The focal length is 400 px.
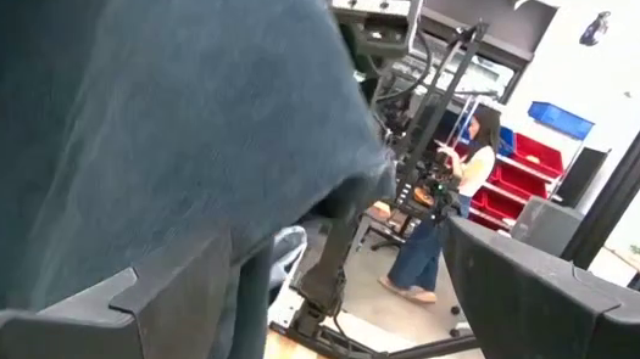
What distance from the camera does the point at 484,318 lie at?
3.50 inches

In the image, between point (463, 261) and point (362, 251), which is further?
point (362, 251)

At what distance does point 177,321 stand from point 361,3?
235 millimetres

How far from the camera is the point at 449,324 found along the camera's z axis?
3118 mm

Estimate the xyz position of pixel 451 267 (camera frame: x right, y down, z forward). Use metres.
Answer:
(0.034, 0.023, 0.104)

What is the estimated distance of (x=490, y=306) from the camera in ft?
0.28

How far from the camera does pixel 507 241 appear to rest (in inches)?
3.53

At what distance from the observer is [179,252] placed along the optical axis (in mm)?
81

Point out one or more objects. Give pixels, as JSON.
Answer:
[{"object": "person", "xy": [418, 257]}, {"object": "dark cloth", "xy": [117, 104]}]

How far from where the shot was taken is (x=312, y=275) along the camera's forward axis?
2.518ft

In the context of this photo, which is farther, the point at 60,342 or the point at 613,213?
the point at 613,213

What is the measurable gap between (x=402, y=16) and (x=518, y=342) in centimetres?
22.1

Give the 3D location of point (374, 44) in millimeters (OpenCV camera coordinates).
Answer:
(36, -89, 260)

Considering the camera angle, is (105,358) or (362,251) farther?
(362,251)

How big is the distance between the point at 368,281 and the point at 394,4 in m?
3.14

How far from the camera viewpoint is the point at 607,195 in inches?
25.12

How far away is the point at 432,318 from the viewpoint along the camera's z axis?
308.6 centimetres

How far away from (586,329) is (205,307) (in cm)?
7.0
